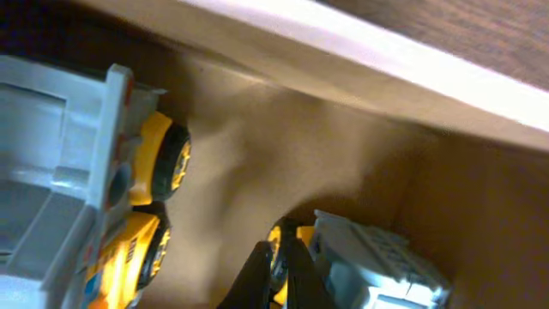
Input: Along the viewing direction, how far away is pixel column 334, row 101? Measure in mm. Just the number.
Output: 136
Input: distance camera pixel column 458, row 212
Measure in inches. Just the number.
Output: 4.3
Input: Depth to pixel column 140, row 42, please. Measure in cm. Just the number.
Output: 12.5
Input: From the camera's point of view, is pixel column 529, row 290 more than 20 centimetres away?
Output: No.
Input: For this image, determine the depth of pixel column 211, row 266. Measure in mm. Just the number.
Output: 150
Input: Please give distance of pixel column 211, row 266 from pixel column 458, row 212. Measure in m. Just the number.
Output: 0.120
